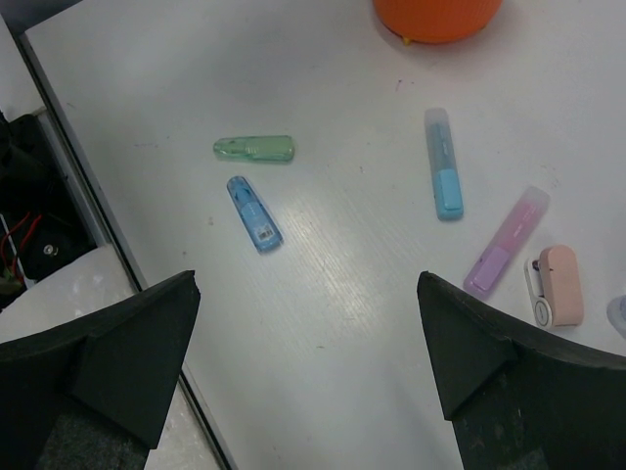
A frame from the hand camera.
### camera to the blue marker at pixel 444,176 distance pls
roughly 36 centimeters

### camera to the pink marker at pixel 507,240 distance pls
roughly 34 centimeters

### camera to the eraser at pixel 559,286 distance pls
roughly 30 centimeters

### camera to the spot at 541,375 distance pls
roughly 7 centimeters

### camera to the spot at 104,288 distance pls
roughly 36 centimeters

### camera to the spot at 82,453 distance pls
roughly 8 centimeters

